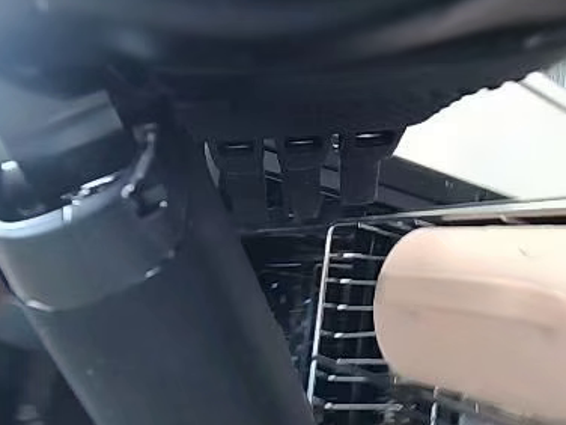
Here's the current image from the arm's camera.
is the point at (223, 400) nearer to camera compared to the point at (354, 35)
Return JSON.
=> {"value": false}
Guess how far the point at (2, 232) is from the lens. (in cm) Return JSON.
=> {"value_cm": 5.7}
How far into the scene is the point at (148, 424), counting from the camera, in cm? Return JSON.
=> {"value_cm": 7.2}
